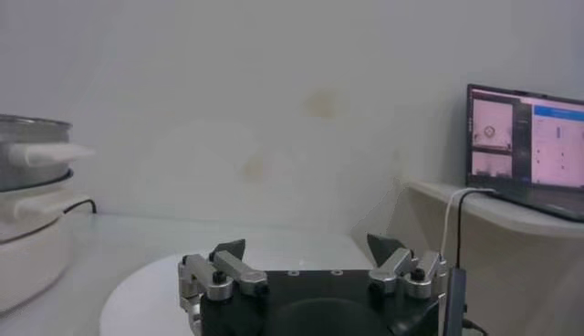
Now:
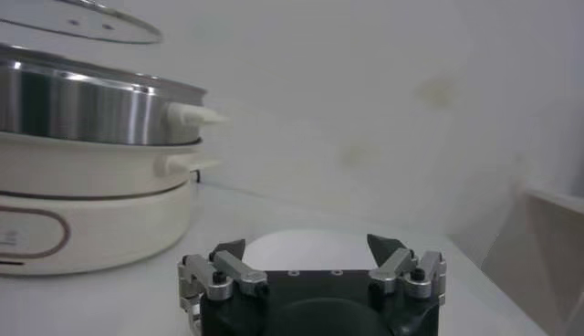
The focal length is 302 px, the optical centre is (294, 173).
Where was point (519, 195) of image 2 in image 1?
[401, 188]
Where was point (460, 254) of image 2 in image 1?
[354, 247]
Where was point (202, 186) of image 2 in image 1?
[97, 217]
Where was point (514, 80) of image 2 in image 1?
[383, 89]
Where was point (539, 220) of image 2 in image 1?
[419, 207]
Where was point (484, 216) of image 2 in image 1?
[375, 210]
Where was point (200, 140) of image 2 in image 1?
[70, 173]
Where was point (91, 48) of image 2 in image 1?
out of view
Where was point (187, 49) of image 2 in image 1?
[65, 74]
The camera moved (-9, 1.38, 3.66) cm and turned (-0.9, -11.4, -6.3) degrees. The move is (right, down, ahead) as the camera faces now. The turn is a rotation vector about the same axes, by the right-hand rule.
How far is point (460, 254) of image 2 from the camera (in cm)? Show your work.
Same point in image 1: (354, 247)
Lens distortion: small
With the camera's turn undone = (354, 247) rotated by (0.9, 11.4, 6.3) degrees = (410, 256)
Parallax in x = 410 - 460 = -50 px
Pixels from centre = 410 - 294 = 116 px
Depth = (focal length × move right - pixels from centre × move ahead) / parallax = (302 × (-9) - 116 × 3.66) / (-50) = (-2718 - 424.56) / (-50) = -3142.56 / (-50) = 62.9 cm
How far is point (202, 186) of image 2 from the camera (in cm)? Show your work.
Same point in image 1: (97, 217)
Lens distortion: small
With the camera's turn undone = (97, 217) rotated by (0.9, 11.4, 6.3) degrees = (171, 191)
Parallax in x = 171 - 202 = -31 px
Pixels from centre = 171 - 294 = -123 px
Depth = (focal length × move right - pixels from centre × move ahead) / parallax = (302 × (-9) - (-123) × 3.66) / (-31) = (-2718 - (-450.18)) / (-31) = -2267.82 / (-31) = 73.2 cm
